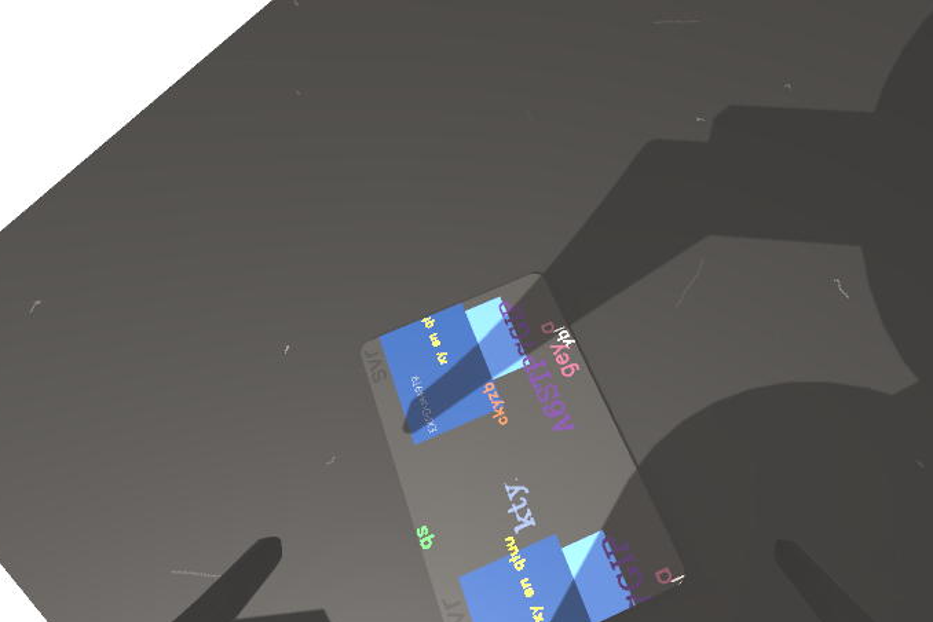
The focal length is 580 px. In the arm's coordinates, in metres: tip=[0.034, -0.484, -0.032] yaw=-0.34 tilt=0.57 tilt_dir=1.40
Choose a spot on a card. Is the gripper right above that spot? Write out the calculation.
Card: at (515, 475)
Going straight down, the gripper lands at: (541, 553)
Error right in the image ~ -0.007 m
Error up in the image ~ 0.018 m
Image right, in the arm's axes = (cos(yaw), sin(yaw)) = (cos(-0.34), sin(-0.34)) = (0.943, -0.333)
Image up, in the arm's axes = (-sin(yaw), cos(yaw)) = (0.333, 0.943)
Move = error right * image right + error up * image up = -0.007 * (0.943, -0.333) + 0.018 * (0.333, 0.943) = (-0.001, 0.019) m
Goal = tip + move = (0.034, -0.484) + (-0.001, 0.019) = (0.033, -0.465) m
Length of the move = sqrt((-0.001)**2 + 0.019**2) = 0.019 m
Lined up (within 0.02 m)? 0.019 < 0.02, so yes
